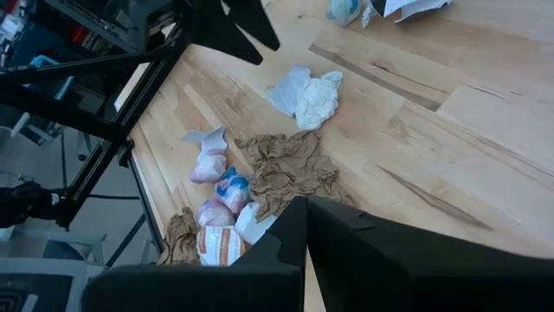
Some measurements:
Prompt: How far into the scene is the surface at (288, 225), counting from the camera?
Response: 3 inches

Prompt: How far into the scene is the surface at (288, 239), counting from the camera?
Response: 3 inches

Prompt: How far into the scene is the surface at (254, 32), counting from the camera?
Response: 12 inches

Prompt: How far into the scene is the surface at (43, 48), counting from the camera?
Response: 78 inches

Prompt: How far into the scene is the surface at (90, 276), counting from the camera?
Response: 44 inches

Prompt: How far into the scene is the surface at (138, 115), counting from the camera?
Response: 26 inches

